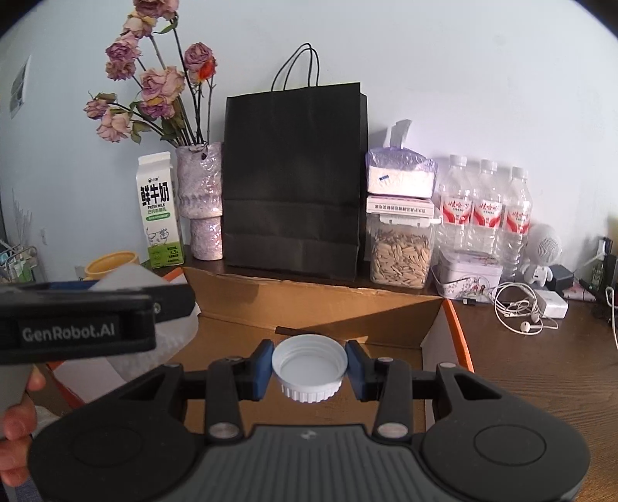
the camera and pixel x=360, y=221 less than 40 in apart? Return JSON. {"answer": true}
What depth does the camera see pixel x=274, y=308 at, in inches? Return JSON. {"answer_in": 13.4}
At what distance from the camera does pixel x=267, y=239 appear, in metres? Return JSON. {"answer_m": 0.511}
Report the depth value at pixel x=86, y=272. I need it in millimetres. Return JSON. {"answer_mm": 339}
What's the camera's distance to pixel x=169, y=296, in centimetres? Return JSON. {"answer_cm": 12.2}
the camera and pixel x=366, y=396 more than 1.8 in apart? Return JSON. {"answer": true}
